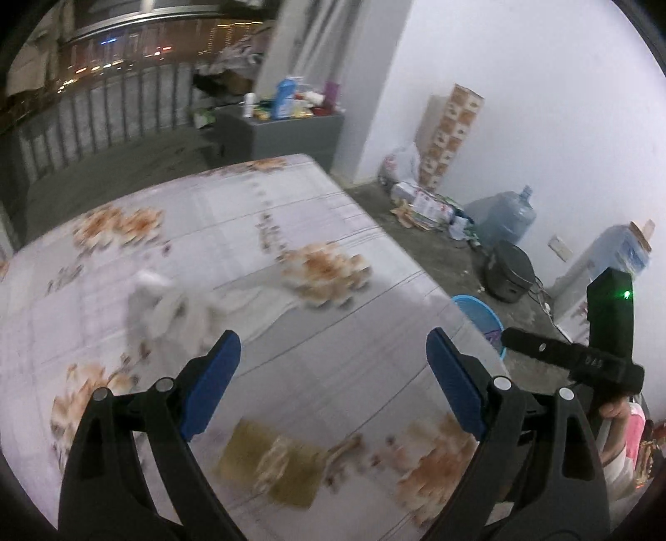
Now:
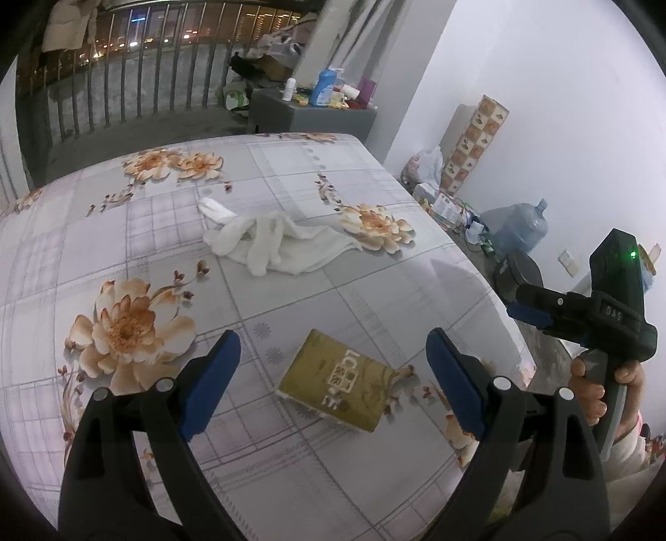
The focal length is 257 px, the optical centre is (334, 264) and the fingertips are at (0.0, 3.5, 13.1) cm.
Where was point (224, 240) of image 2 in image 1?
[157, 321]
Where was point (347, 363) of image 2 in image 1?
[275, 452]
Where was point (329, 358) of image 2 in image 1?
[257, 449]
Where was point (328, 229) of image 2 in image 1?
[264, 290]
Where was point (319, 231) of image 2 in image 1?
[254, 295]
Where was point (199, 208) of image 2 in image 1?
[139, 280]
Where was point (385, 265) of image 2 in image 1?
[333, 320]
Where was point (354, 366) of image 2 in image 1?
[283, 454]
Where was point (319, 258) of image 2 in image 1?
[254, 328]
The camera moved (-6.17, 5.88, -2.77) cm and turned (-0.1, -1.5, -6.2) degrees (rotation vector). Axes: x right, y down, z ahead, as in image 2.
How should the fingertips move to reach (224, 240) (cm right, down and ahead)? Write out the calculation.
Match in image 1: (157, 321)
Lens distortion: too large to triangulate
Depth by eye ≈ 23.0 cm
Right of the camera ≈ -10.6 cm
Down from the camera ≈ -2.3 cm
Offset = (right, down, depth) − fingertips = (-10.6, -2.3, 23.0) − (0.0, 3.5, 13.1) = (-10.6, -5.8, 9.9) cm
Would the fingertips close on that exact spot? no
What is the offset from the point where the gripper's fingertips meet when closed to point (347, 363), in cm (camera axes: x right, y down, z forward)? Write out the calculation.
Match in image 1: (275, 452)
Lens distortion: too large to triangulate
Depth by eye ≈ 17.3 cm
Right of the camera ≈ 0.9 cm
Down from the camera ≈ 7.0 cm
Offset = (right, down, depth) − fingertips = (0.9, 7.0, 17.3) − (0.0, 3.5, 13.1) = (0.9, 3.5, 4.2) cm
Would the fingertips close on that exact spot? no
